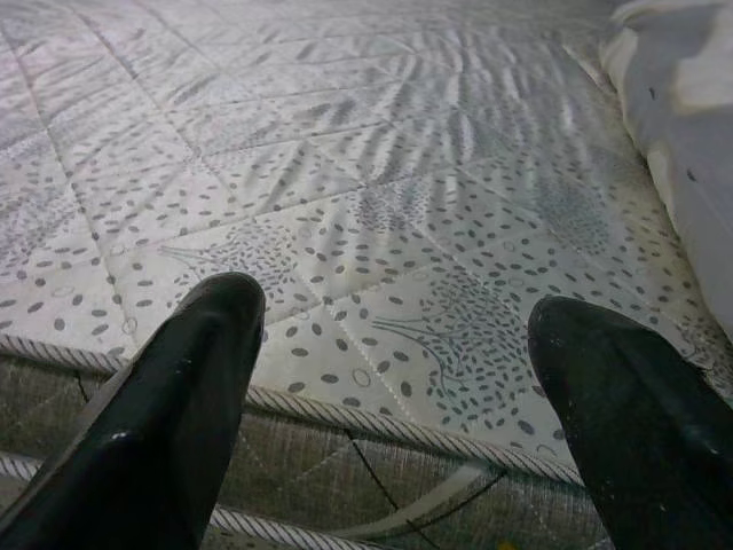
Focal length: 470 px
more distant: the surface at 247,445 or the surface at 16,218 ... surface at 16,218
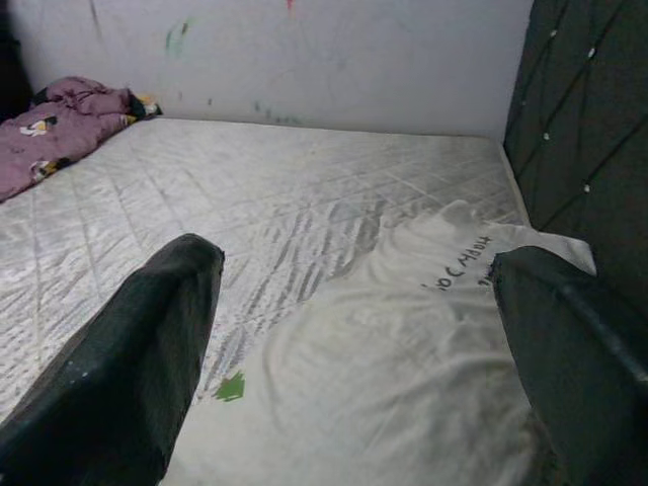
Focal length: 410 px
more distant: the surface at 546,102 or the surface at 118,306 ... surface at 546,102
